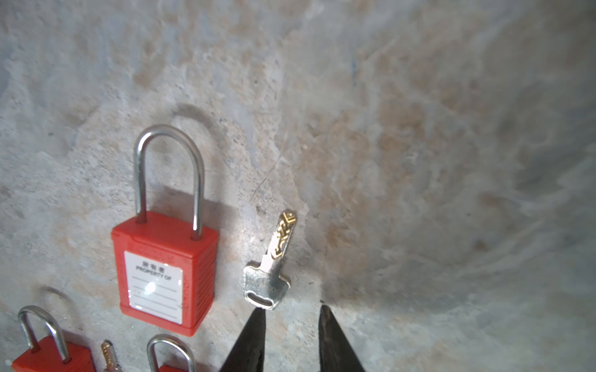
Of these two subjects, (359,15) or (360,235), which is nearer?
(359,15)

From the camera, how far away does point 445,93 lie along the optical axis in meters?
0.068

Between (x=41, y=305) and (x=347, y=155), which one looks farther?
(x=41, y=305)

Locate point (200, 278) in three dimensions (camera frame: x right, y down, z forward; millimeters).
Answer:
(-39, 33, 94)

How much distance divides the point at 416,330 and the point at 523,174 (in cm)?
7.5

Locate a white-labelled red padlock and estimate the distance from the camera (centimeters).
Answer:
(164, 273), 8.9 centimeters

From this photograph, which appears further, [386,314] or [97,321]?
[97,321]

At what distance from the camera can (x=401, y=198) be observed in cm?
8.1

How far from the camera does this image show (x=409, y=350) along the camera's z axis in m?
0.104

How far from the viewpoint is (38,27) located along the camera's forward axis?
84 mm

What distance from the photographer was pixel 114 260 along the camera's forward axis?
120 millimetres

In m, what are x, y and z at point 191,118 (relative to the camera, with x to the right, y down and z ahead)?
(-0.040, -0.032, 0.086)

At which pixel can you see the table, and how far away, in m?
(419,129), 0.073 m

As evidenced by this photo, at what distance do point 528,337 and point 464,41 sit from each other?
11.6 cm

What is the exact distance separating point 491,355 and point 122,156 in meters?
0.192

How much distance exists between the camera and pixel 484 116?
6.9 cm

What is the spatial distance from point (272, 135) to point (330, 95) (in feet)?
0.083

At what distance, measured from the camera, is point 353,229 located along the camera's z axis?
0.089 metres

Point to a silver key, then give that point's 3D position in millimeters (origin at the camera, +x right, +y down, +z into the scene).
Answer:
(269,276), at (-9, 36, 105)

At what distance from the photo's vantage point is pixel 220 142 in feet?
0.286
